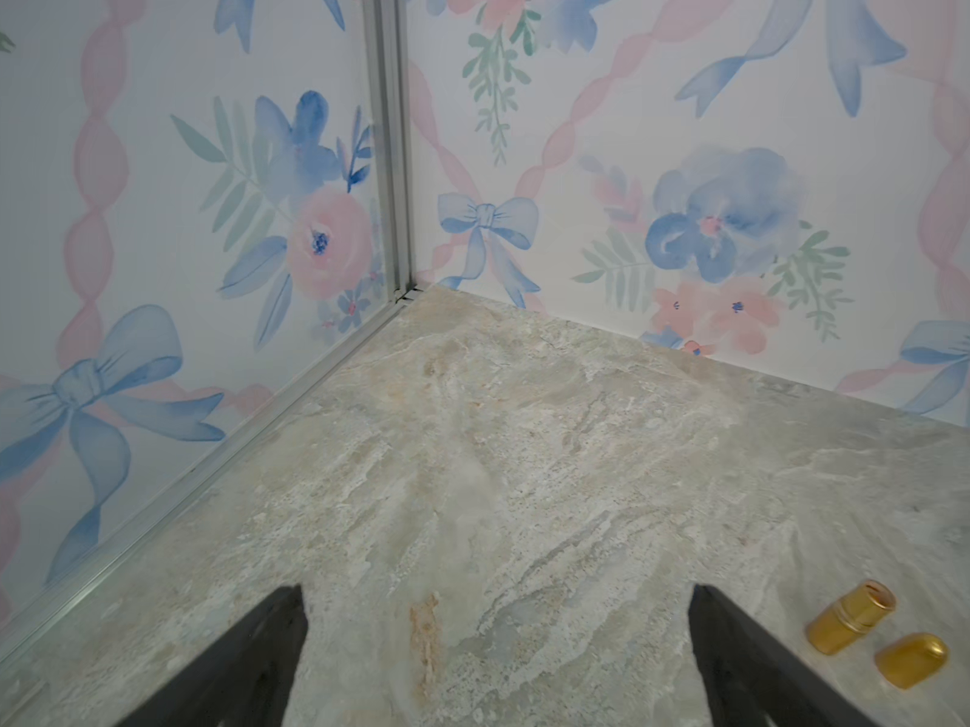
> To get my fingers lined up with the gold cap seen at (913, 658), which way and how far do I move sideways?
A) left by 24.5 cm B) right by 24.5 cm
B
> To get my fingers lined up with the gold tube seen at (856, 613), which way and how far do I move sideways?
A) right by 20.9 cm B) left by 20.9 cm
A
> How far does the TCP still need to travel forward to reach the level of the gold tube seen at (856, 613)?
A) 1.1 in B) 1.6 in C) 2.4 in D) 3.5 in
D
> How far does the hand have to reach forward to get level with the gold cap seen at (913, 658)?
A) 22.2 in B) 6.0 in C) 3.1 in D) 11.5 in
C
